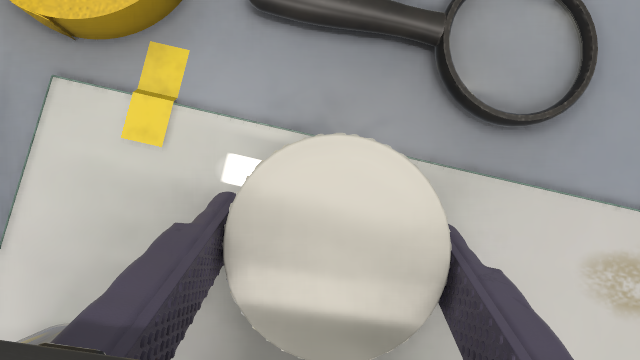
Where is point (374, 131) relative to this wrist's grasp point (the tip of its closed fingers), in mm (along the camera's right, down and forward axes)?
(23, -51, 27)

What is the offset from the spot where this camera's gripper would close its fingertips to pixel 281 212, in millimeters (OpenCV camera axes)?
(-21, -12, -44)

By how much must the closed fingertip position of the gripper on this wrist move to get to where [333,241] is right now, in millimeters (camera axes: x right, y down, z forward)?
(-1, -1, -45)

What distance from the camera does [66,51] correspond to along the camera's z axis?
0.767 feet

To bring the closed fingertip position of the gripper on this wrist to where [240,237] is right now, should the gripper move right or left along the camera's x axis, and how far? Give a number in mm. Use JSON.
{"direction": "left", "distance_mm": 36}

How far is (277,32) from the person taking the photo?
0.24 metres

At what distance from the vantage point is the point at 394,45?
9.37 inches

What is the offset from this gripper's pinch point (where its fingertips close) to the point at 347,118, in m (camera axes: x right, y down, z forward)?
(0.008, -0.058, 0.028)

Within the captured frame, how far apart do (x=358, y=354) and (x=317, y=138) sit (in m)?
0.08

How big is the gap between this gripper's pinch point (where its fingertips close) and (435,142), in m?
0.08

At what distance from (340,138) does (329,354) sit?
80mm

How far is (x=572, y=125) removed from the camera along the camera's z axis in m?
0.24

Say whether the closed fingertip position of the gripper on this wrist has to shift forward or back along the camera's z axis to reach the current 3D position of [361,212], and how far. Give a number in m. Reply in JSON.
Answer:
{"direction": "back", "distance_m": 0.044}

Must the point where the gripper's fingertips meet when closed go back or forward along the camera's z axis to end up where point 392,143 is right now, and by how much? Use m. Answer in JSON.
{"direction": "forward", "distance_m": 0.027}

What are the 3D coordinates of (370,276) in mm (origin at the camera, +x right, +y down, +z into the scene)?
(19, 36, 162)

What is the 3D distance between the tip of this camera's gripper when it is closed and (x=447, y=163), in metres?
0.08

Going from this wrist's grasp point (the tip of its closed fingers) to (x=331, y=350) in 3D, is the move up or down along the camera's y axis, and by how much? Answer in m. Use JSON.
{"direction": "down", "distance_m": 0.038}

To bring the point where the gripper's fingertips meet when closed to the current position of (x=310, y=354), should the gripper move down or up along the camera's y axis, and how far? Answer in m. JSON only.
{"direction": "down", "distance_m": 0.040}

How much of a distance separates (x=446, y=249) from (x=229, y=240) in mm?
81

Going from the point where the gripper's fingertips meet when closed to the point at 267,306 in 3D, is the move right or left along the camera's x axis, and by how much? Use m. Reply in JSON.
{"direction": "left", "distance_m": 0.026}
